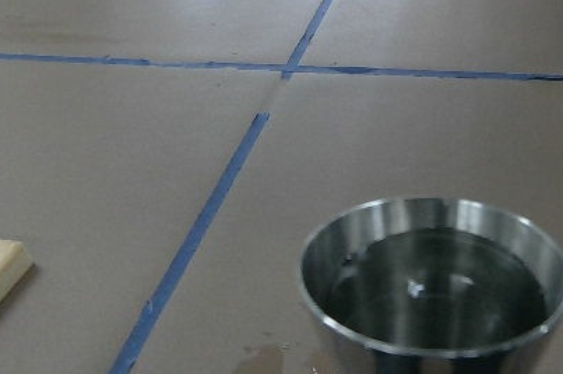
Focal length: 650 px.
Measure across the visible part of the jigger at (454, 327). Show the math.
Physical span ≈ 4.0 cm
Edges: (319, 327), (555, 327)
Apparent span = 555 − 319 = 236 px
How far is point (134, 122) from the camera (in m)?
0.50
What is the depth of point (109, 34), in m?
0.64
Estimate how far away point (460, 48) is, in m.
0.58
